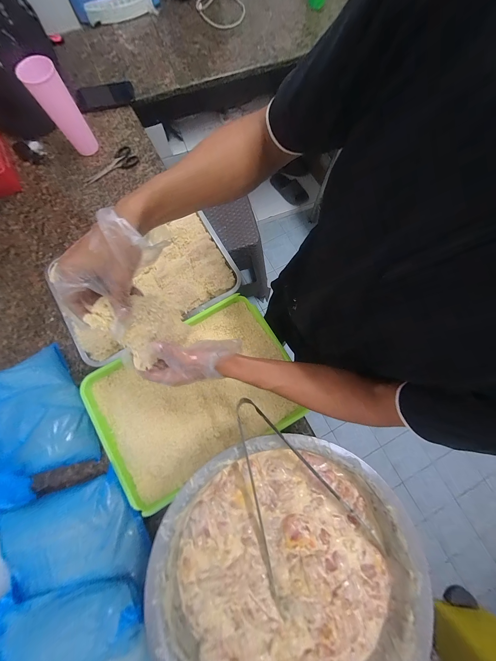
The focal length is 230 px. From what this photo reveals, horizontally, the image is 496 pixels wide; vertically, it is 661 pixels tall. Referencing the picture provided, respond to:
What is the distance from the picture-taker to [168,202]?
0.941 ft

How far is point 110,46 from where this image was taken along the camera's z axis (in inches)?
29.10

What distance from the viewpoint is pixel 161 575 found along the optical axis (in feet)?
1.149

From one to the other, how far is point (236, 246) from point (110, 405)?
2.312ft

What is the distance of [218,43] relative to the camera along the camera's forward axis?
2.432 feet

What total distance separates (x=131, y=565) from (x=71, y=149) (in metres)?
0.990

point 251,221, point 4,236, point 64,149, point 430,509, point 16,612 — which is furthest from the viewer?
point 430,509

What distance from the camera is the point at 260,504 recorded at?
0.409m

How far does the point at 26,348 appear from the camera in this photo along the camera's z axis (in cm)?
53.8

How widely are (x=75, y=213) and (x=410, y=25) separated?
0.736 meters

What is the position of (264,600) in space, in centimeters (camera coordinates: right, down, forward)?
(2.6, 43.4, 37.5)

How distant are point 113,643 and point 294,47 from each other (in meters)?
1.441

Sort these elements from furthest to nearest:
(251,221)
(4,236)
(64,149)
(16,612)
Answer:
(251,221) → (64,149) → (4,236) → (16,612)

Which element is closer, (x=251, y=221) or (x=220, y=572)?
(x=220, y=572)

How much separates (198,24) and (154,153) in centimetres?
50.6

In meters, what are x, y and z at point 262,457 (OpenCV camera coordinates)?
(0.026, 0.233, 0.428)

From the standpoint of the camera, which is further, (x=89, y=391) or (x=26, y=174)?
(x=26, y=174)

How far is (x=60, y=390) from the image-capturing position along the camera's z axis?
1.531 ft

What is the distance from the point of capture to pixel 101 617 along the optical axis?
13.12 inches

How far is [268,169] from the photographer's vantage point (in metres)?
0.368

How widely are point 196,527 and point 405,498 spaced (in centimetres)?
144.0

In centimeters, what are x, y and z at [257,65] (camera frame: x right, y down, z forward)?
(2.8, -83.6, 73.8)

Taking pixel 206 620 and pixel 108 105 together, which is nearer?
pixel 206 620
